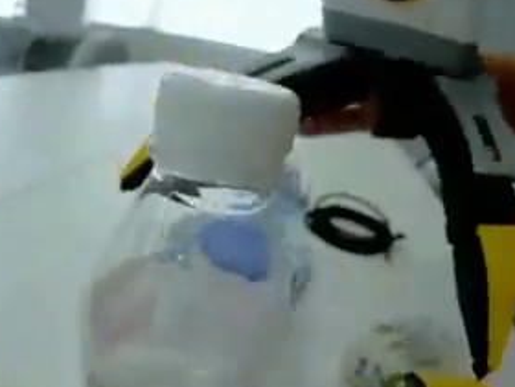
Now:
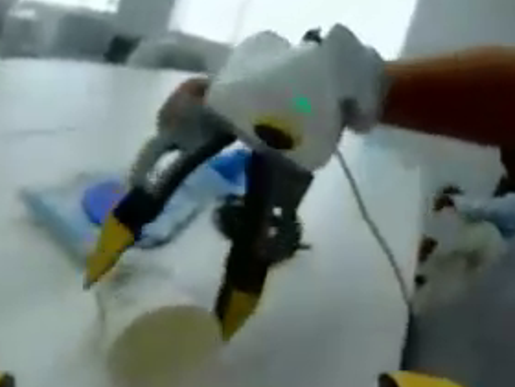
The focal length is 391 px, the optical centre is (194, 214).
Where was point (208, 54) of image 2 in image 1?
[131, 41]
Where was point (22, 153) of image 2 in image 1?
[69, 206]
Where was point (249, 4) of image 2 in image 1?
out of view
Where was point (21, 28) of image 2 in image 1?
out of view
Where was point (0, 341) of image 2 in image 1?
out of view
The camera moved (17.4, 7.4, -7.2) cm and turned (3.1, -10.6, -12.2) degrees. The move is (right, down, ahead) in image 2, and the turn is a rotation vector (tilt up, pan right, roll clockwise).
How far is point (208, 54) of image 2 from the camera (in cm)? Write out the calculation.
In image 1: (131, 41)
Lens distortion: too large to triangulate
Depth by eye ≈ 283.7 cm
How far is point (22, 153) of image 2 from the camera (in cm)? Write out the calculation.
In image 1: (69, 206)
Lens distortion: too large to triangulate
Depth by eye ≈ 47.8 cm
